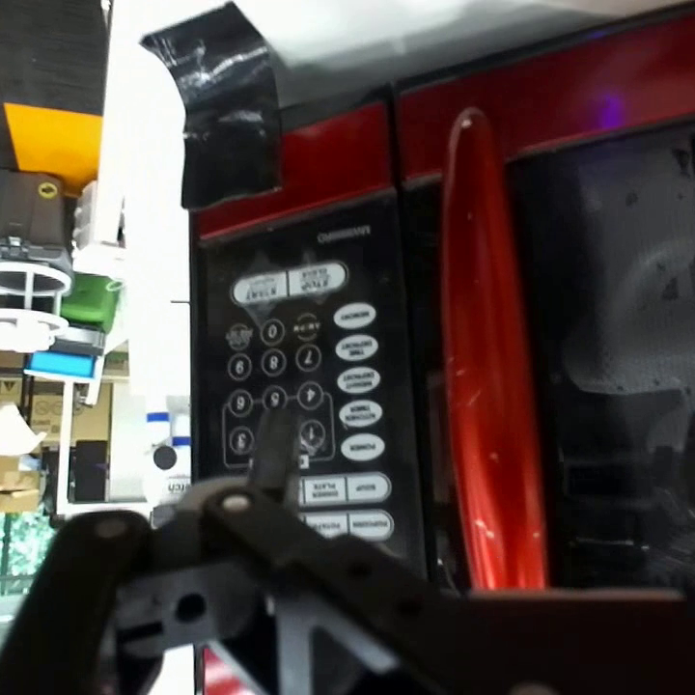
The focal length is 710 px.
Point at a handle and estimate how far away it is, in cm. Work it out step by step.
Position in the image: (487, 367)
Edge pixels: (443, 355), (529, 346)
Apparent size = √((529 − 443)² + (355 − 346)²) = 86 px
Actual size ≈ 2.8 cm
Depth = focal length × actual size / apparent size = 710 × 2.8 / 86 = 23.1 cm
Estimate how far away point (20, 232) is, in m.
2.680
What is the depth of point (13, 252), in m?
2.683
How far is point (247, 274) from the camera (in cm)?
30.7
